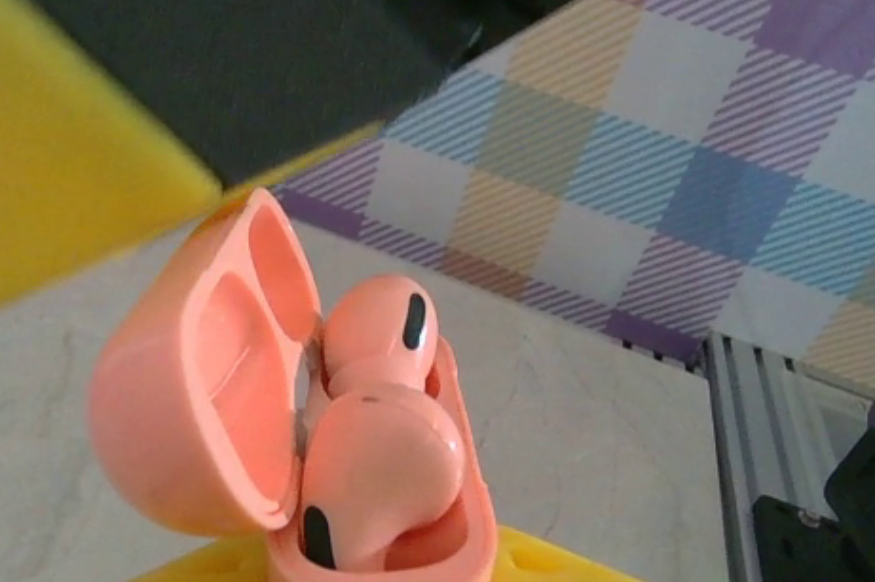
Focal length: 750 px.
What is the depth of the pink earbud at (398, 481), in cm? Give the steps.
Actual span ≈ 1.4 cm
Endpoints: (304, 466), (457, 491)
Apparent span = √((457 − 304)² + (491 − 466)²) = 155 px
Depth = focal length × actual span ÷ apparent span = 750 × 1.4 ÷ 155 = 6.8 cm
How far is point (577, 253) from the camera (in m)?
0.708
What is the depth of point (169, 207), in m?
0.081
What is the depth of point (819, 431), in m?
0.613
